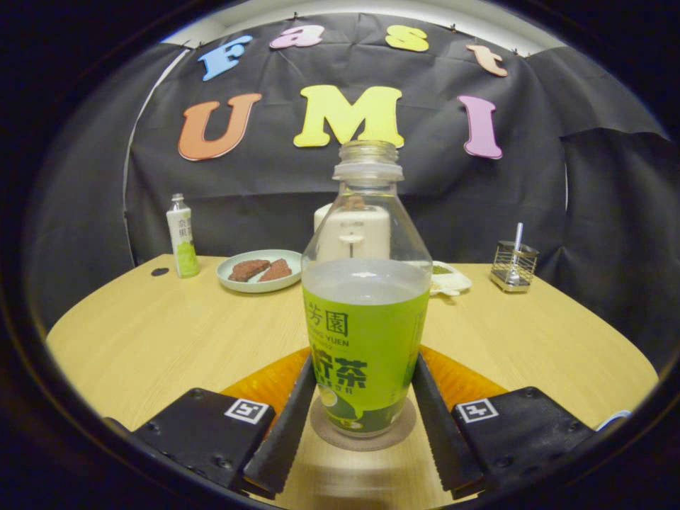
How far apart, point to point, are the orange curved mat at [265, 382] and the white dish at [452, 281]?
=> 39.2 cm
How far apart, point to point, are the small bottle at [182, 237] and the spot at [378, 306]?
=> 50.0 cm
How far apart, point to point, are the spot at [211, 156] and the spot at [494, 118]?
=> 98.2 cm
